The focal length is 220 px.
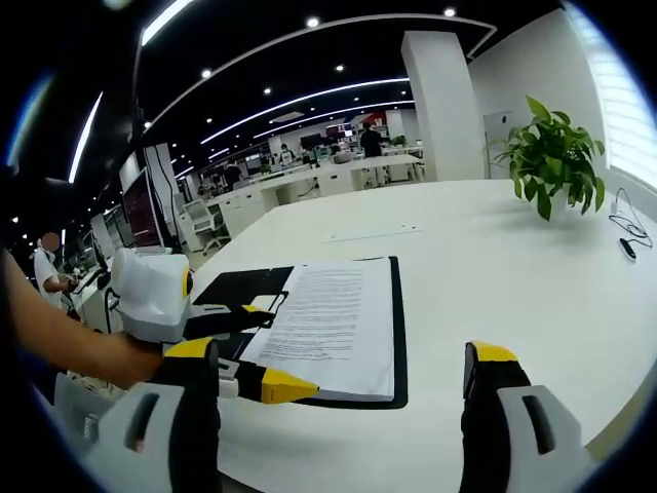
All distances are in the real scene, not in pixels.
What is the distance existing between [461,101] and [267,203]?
9.480ft

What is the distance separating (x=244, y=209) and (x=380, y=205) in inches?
91.67

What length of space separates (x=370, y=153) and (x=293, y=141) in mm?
2810

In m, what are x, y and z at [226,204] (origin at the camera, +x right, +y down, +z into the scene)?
(-1.530, -0.650, 2.675)

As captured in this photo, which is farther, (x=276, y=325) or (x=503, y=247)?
(x=503, y=247)

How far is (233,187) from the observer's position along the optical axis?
167.67 inches

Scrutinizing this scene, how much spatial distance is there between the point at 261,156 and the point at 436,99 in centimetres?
493.8

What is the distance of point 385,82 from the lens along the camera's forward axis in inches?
153.46

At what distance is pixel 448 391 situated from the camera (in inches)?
6.94

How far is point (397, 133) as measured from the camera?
19.103 ft

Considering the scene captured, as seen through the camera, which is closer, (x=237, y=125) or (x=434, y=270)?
(x=434, y=270)

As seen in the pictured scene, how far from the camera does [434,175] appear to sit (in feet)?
8.21

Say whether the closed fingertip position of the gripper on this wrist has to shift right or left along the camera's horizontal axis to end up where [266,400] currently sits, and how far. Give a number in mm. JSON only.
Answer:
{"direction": "left", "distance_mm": 58}

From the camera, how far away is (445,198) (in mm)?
743

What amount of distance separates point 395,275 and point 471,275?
14.4 cm

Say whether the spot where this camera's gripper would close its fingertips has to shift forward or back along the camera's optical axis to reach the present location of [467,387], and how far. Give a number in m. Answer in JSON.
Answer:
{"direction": "back", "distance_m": 0.055}

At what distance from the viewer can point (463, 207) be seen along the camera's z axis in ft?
2.06

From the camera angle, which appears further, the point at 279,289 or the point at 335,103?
the point at 335,103

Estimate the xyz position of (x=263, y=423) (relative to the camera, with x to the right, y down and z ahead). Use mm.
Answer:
(-85, 199, 182)

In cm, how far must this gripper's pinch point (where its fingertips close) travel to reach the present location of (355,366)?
12.9

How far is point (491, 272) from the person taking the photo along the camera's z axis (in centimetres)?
32.4

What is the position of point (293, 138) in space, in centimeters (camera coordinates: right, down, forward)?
(-129.5, -335.8, 568.6)

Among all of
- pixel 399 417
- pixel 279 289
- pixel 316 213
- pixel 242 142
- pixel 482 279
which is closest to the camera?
pixel 399 417

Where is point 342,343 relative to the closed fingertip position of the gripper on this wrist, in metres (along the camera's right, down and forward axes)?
(0.003, 0.059, 0.142)

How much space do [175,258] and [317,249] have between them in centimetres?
43.2

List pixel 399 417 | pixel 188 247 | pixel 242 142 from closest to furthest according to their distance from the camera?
pixel 399 417 → pixel 188 247 → pixel 242 142

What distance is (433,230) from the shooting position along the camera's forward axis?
0.52 meters
